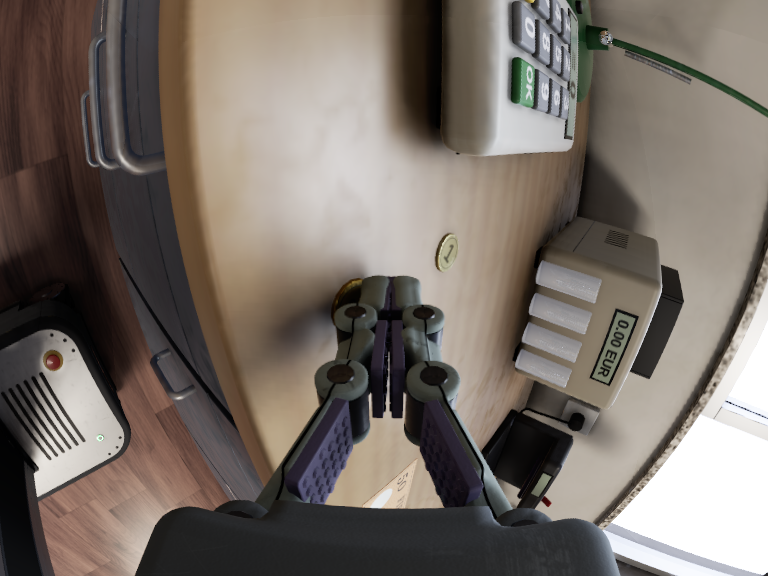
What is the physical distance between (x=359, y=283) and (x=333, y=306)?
15 mm

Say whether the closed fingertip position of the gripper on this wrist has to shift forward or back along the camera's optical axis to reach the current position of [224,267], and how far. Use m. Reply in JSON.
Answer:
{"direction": "back", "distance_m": 0.042}

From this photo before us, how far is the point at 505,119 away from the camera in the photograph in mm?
133

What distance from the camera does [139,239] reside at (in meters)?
0.313

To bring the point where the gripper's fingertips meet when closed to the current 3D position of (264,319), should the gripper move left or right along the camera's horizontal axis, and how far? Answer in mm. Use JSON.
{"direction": "left", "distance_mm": 44}

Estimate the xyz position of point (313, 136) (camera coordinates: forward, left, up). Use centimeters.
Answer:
(10.6, 2.3, 5.0)

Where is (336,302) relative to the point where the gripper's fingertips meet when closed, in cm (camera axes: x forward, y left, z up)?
(-0.1, 2.2, 0.6)

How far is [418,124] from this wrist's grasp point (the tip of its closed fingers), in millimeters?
87

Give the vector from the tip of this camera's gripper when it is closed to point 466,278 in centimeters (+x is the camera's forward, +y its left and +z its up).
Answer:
(9.4, -5.4, 1.9)

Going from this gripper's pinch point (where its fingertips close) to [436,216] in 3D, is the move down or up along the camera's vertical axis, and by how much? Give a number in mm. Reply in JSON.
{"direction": "up", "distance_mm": 50}

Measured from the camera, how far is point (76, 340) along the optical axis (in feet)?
1.648

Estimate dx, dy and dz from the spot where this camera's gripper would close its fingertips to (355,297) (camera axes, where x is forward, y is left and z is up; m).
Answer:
(0.006, 0.014, 0.008)

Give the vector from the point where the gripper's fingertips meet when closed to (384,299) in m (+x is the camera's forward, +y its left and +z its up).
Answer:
(-0.009, 0.002, 0.008)

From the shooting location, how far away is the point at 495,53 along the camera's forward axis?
0.115 meters

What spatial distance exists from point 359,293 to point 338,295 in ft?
0.038

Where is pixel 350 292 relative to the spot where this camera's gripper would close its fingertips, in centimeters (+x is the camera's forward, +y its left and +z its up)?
(0.3, 1.6, 1.0)

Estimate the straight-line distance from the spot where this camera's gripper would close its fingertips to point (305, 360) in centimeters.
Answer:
3.9

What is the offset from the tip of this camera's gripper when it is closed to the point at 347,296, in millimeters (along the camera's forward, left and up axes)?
(2, 17, 9)

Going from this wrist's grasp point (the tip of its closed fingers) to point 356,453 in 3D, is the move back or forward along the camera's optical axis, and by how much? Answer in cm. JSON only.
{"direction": "forward", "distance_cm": 5.4}
